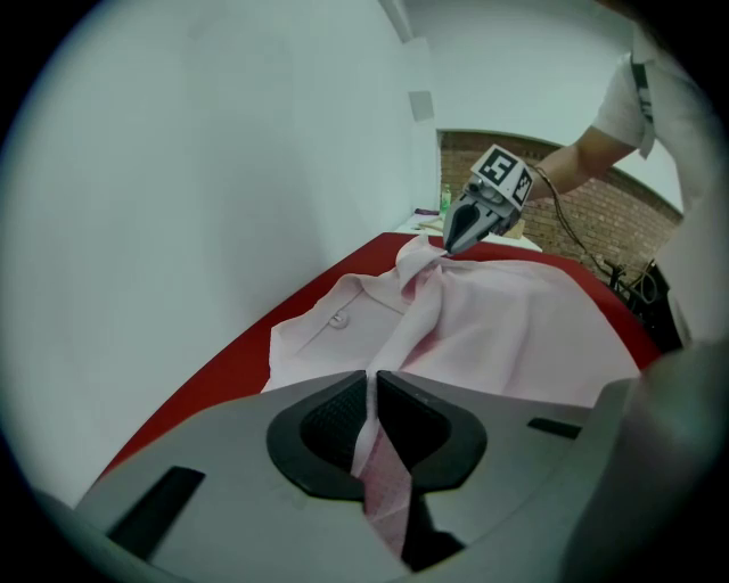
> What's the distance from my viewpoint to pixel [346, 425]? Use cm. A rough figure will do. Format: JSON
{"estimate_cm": 8}
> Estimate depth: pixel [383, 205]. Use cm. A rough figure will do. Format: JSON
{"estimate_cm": 66}
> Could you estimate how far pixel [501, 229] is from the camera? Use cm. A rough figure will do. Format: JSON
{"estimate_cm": 27}
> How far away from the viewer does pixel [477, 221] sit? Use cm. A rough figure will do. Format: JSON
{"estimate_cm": 26}
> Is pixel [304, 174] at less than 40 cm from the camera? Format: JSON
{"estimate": true}
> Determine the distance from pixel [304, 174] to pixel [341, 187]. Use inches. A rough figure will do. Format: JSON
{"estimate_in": 5}
